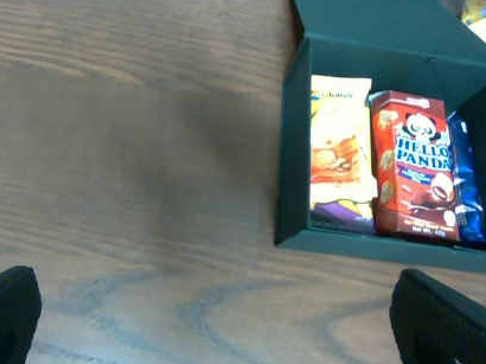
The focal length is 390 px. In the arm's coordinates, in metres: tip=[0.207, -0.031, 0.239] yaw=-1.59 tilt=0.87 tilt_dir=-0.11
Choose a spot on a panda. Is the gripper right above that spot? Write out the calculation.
Panda: at (419, 128)
Going straight down, the gripper lands at: (176, 310)
Gap right in the picture ≈ 0.218 m
Gap up in the picture ≈ 0.160 m
Picture right, in the arm's axes = (cos(yaw), sin(yaw)) = (cos(-1.59), sin(-1.59)) = (-0.019, -1.000)
Picture up, in the arm's axes = (-sin(yaw), cos(yaw)) = (1.000, -0.019)
Move = gap right * picture right + gap up * picture up = 0.218 * (-0.019, -1.000) + 0.160 * (1.000, -0.019) = (0.156, -0.221) m
Goal = tip + move = (0.207, -0.031) + (0.156, -0.221) = (0.363, -0.252) m
Distance to move = sqrt(0.156^2 + (-0.221)^2) = 0.271 m
Lined up (within 0.02 m)? 0.271 >= 0.02, so no
